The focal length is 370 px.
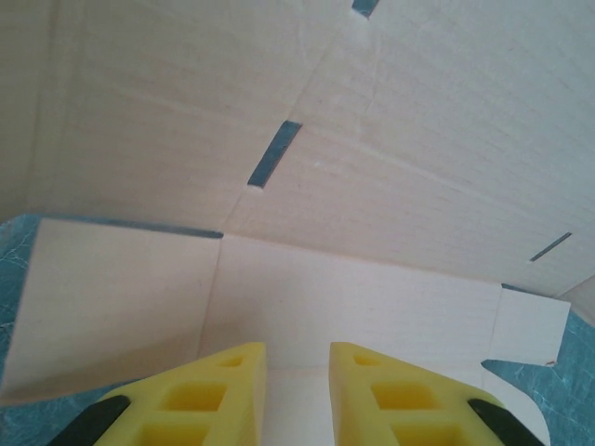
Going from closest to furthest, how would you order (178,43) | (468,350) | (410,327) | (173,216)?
1. (178,43)
2. (173,216)
3. (410,327)
4. (468,350)

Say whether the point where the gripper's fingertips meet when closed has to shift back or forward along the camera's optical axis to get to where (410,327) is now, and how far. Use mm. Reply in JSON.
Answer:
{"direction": "forward", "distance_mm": 41}

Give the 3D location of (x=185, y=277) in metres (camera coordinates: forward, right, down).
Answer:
(0.090, -0.026, 0.013)

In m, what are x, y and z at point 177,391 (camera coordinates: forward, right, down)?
(0.070, -0.022, 0.032)

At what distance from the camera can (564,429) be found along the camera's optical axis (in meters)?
0.202

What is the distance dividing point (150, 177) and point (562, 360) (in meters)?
0.259

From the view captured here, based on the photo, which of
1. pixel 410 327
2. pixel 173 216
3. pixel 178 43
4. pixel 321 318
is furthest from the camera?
pixel 410 327

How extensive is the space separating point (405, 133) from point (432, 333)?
8.6 centimetres

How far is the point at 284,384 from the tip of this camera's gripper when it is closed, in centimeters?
1.8

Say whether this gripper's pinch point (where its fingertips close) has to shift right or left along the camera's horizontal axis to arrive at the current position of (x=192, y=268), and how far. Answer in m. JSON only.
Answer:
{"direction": "left", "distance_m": 0.026}

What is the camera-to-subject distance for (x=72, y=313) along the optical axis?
0.076m

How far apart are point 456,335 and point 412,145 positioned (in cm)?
9.5

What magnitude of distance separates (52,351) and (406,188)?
0.096 meters

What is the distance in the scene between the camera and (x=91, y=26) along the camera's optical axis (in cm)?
6.1

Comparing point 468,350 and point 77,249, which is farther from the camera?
point 468,350

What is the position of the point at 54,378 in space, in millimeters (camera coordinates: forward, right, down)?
(74, -49, 32)

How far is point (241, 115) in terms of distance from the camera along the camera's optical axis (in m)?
0.078

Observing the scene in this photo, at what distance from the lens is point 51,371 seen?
74mm

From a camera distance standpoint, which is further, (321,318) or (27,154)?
(321,318)

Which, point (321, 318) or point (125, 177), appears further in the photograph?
point (321, 318)

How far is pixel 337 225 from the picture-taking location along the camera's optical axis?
0.107 meters

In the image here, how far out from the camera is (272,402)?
0.343 feet

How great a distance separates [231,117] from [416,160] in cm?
5.4

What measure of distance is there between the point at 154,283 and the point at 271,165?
0.129 ft

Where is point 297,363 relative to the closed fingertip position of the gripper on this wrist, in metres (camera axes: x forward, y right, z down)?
(0.015, 0.000, 0.007)

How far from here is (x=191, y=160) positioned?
8.0 cm

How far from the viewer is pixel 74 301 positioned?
76 millimetres
